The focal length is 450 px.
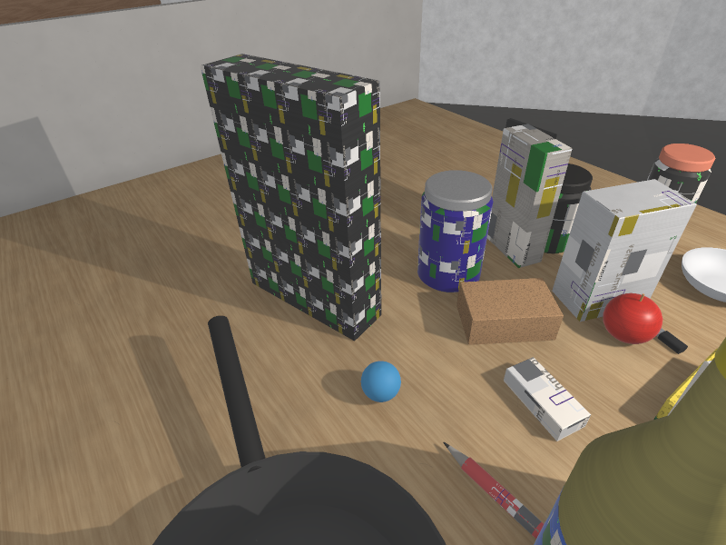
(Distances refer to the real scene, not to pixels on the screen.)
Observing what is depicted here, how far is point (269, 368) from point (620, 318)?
40.7 cm

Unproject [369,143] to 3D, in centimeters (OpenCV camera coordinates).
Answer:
(0.6, -12.3, 42.9)

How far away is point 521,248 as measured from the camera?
0.638m

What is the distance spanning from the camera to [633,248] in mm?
509

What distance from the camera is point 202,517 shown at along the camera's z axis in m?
0.370

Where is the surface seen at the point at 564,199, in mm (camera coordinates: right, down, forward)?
(275, -100, 618)

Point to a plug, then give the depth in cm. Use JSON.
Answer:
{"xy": [672, 341], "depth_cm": 52.8}

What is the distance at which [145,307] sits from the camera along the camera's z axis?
61.7 cm

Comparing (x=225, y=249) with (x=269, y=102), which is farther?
(x=225, y=249)

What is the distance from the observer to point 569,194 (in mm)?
618

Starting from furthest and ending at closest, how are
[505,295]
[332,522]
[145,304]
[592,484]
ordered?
[145,304]
[505,295]
[332,522]
[592,484]

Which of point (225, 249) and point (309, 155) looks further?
point (225, 249)

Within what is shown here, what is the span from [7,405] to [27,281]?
241 mm

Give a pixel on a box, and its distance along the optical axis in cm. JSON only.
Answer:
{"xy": [526, 193], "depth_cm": 59.7}

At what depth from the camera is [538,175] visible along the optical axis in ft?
1.860

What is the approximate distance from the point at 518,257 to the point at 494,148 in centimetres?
41.7

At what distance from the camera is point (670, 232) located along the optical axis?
50.8cm

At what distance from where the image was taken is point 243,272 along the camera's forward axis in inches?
26.35

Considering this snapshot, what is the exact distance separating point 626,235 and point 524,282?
4.90 inches
